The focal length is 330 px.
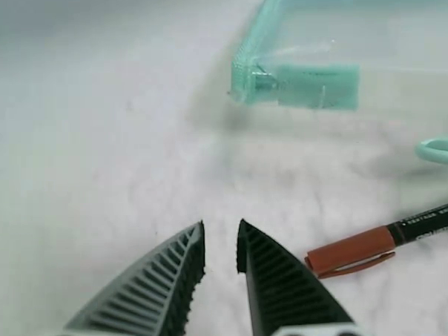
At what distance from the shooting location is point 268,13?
23.6 centimetres

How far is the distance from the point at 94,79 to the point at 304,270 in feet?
0.720

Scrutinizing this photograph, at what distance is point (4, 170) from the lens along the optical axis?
0.778 ft

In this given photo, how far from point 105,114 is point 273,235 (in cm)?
14.5

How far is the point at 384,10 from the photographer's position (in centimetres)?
22.1

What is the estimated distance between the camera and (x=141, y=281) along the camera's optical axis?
3.80 inches

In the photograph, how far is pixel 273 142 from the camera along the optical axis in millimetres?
199

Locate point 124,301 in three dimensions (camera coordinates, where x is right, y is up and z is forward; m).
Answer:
(-0.027, -0.035, 0.089)

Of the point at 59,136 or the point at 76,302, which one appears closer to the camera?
the point at 76,302

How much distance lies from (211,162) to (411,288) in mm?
121

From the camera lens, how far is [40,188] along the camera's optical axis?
0.223 metres

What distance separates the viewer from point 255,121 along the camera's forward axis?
8.19 inches

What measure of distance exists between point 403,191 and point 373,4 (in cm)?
13.2

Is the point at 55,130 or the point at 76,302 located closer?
the point at 76,302

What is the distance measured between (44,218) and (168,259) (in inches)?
5.60

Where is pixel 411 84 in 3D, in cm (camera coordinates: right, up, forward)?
(10.9, 4.8, 19.5)

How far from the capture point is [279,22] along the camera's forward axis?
0.774 ft

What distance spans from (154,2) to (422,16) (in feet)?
0.647

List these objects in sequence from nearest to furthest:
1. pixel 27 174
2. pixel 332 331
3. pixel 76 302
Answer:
pixel 332 331, pixel 76 302, pixel 27 174

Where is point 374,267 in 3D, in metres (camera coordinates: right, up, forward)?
(0.072, -0.047, 0.160)

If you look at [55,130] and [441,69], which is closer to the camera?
[441,69]

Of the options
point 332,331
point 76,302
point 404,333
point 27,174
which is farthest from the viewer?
point 27,174

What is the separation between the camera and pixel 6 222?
0.715ft
